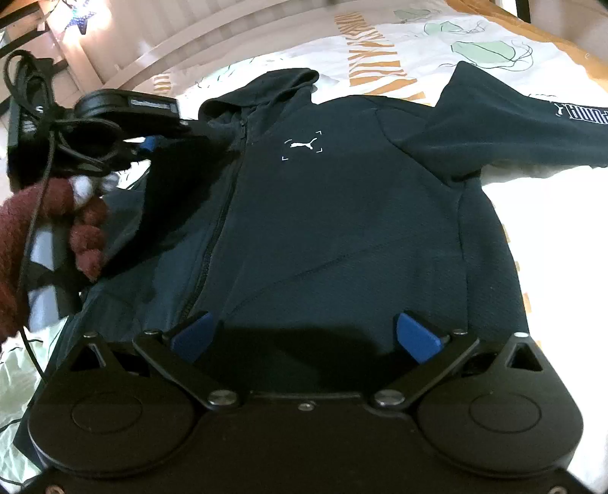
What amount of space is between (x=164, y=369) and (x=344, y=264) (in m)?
0.148

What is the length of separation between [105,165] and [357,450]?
219mm

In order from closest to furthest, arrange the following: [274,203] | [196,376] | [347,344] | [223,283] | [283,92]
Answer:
[196,376], [347,344], [223,283], [274,203], [283,92]

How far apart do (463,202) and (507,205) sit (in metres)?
0.040

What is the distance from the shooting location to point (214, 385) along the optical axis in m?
0.062

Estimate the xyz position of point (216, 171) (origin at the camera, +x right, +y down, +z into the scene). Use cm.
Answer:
(-11.2, -9.7, 31.6)

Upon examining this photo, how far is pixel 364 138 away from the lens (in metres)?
0.273

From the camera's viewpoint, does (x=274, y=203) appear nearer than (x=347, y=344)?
No

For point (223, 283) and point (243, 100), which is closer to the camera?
point (223, 283)

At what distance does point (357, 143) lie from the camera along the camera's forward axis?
0.270 m

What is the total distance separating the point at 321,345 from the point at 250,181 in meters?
0.199

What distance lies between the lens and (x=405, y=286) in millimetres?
172

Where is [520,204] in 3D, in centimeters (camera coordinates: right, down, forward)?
(16.7, -3.9, 18.0)

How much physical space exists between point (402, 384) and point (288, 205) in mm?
209

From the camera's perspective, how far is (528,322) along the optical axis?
13.1 cm

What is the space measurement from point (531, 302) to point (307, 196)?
0.651 ft

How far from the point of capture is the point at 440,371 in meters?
0.066

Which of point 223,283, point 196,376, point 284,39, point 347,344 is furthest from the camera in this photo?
point 284,39

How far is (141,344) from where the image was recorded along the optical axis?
0.252 feet

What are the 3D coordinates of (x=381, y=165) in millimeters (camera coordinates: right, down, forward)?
(63, -78, 239)

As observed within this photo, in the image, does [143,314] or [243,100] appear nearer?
[143,314]

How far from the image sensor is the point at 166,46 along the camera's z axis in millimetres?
890

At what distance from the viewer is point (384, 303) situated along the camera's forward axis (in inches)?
6.70
